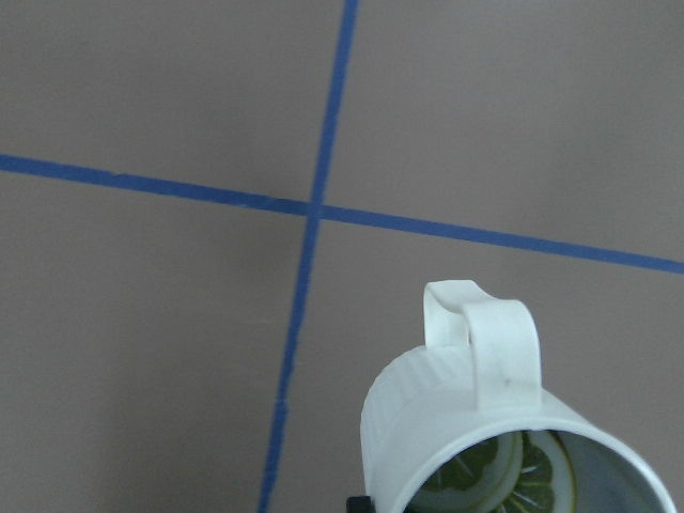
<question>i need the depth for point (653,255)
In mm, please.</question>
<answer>Looks like 404 millimetres.</answer>
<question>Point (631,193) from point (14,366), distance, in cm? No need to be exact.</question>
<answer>The distance is about 46 centimetres.</answer>
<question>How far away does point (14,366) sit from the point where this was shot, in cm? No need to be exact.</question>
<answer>Roughly 32 centimetres from the viewpoint.</answer>
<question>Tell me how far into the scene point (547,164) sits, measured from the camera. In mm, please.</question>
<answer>About 380 millimetres from the camera.</answer>
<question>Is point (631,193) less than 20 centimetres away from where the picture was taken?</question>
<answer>No</answer>
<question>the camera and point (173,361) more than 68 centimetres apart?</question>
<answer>No</answer>
